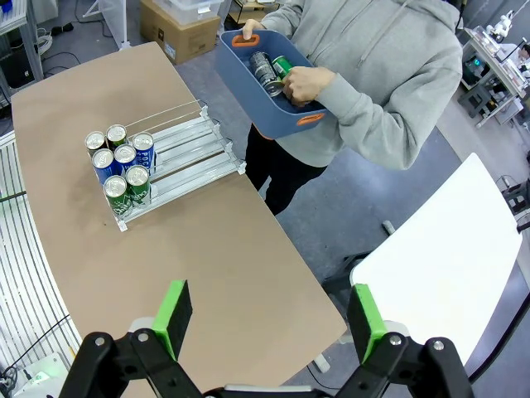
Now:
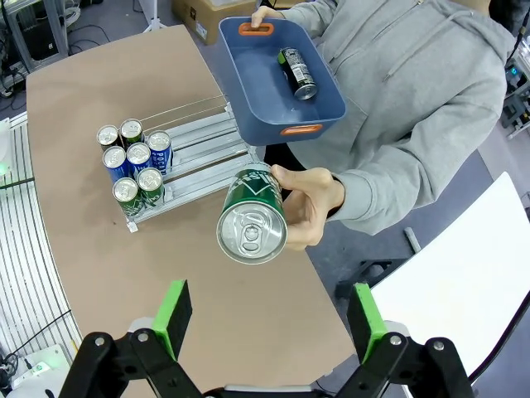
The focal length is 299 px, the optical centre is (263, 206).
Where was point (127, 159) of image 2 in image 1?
[114, 159]
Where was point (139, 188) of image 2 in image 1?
[128, 184]
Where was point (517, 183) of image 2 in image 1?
[489, 166]
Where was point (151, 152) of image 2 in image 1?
[137, 151]
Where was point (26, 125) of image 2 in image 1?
[11, 144]
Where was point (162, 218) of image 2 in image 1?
[150, 216]
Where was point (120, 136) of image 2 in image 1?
[106, 141]
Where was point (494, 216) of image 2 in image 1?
[467, 194]
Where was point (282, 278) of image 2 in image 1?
[268, 262]
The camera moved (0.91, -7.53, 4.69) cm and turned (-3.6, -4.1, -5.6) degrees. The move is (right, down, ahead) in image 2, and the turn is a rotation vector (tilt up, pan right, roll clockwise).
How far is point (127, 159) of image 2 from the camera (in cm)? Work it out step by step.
Same point in image 1: (114, 159)
Lens distortion: too large to triangulate
Depth by eye ≈ 57.3 cm
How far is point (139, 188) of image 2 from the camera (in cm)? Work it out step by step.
Same point in image 1: (128, 184)
Lens distortion: too large to triangulate
Depth by eye ≈ 57.8 cm
